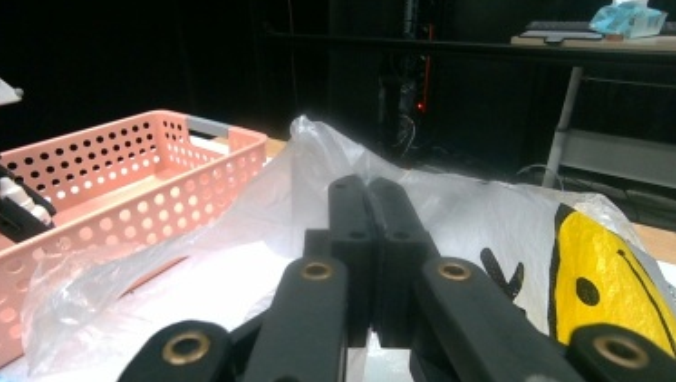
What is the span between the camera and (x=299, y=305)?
0.063 m

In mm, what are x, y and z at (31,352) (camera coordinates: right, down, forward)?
(-204, 107, 254)

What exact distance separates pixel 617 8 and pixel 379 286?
51.89 inches

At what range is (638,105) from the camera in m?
1.476

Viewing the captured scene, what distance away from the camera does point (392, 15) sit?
178.5cm

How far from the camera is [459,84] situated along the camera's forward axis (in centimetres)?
182.7

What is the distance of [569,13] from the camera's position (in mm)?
1557

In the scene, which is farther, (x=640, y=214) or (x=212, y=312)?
(x=640, y=214)

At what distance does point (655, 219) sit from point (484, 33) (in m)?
1.054

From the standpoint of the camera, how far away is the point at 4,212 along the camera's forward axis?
0.298 metres

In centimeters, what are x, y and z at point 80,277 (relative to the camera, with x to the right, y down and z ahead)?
(-17.9, 6.1, 26.8)

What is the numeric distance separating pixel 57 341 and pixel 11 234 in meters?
0.108

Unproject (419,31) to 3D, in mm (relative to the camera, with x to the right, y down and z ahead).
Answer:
(402, -787, 1959)

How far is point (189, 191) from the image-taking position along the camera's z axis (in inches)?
13.52

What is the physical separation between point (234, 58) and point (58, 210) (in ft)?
3.718

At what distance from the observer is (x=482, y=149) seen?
181.6 cm

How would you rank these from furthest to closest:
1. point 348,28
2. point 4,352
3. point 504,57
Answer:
1. point 348,28
2. point 504,57
3. point 4,352

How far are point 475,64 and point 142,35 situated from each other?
1.323 metres

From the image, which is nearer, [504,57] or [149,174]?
[149,174]

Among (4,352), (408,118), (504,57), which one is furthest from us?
(408,118)

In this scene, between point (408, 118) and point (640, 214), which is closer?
point (640, 214)

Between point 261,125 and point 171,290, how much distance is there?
1.277 metres

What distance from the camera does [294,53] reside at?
1.518m
